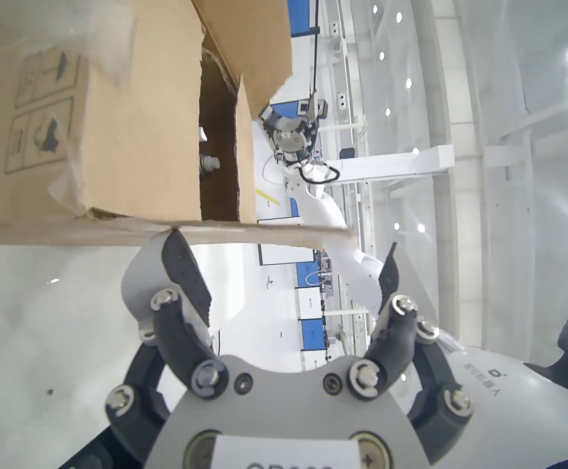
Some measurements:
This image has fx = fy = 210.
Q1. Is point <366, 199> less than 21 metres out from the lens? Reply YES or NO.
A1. YES

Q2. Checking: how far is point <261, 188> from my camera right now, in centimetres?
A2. approximately 386.7 centimetres

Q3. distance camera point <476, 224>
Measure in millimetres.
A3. approximately 5426 millimetres

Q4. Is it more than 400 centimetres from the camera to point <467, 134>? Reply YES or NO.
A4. YES

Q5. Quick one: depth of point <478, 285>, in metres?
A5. approximately 5.417 metres

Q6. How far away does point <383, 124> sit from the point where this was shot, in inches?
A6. approximately 284.3 inches

